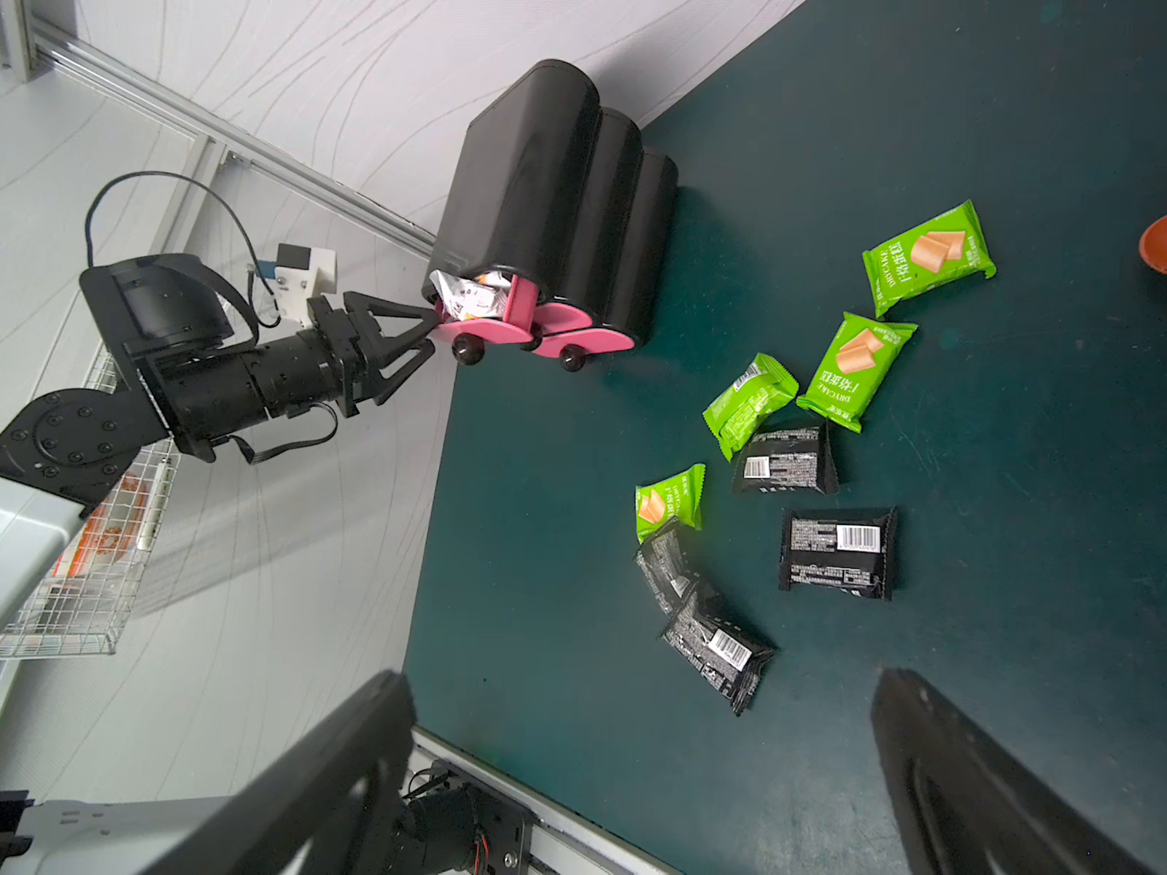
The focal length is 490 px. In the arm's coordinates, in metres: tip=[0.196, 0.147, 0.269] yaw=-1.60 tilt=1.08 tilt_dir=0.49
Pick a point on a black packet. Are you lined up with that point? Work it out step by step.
Black packet: pixel (839, 545)
Spot straight below the gripper: (962, 679)
Offset right in the picture ~ -0.050 m
Offset up in the picture ~ 0.074 m
Picture right, in the arm's axes = (cos(yaw), sin(yaw)) = (cos(-1.60), sin(-1.60)) = (-0.029, -1.000)
Picture up, in the arm's axes = (-sin(yaw), cos(yaw)) = (1.000, -0.029)
Move = offset right * picture right + offset up * picture up = -0.050 * (-0.029, -1.000) + 0.074 * (1.000, -0.029) = (0.075, 0.048) m
Goal = tip + move = (0.196, 0.147) + (0.075, 0.048) = (0.271, 0.195) m
Length of the move = sqrt(0.075**2 + 0.048**2) = 0.089 m
Lined up (within 0.02 m)? 0.089 >= 0.02, so no
